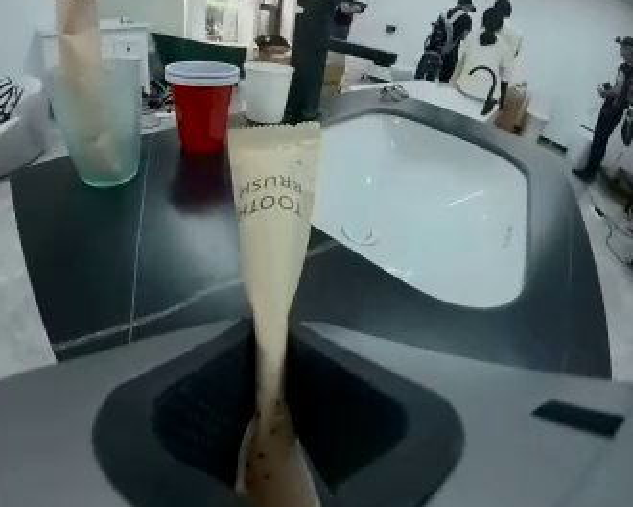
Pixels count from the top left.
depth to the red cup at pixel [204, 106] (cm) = 25.4
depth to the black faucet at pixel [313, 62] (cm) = 35.4
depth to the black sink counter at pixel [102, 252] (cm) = 16.9
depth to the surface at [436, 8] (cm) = 353.4
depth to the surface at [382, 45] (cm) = 435.1
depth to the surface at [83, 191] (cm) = 20.1
